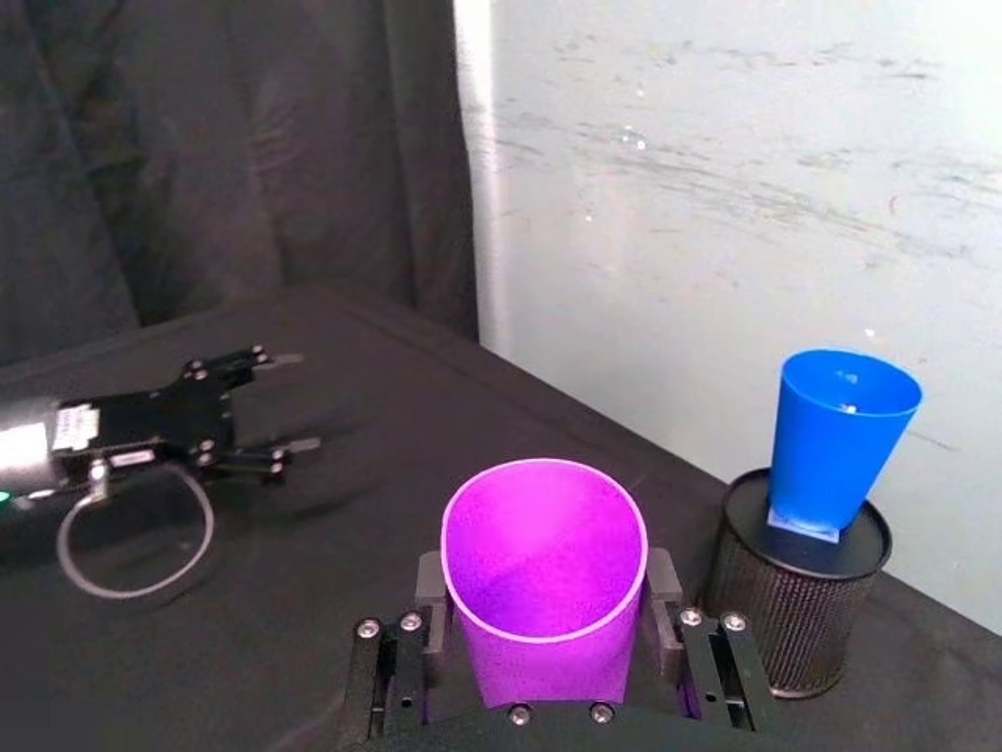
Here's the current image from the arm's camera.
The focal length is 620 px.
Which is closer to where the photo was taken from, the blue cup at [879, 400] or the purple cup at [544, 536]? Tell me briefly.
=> Closer: the purple cup
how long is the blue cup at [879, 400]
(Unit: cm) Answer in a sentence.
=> It's about 9.3 centimeters long.
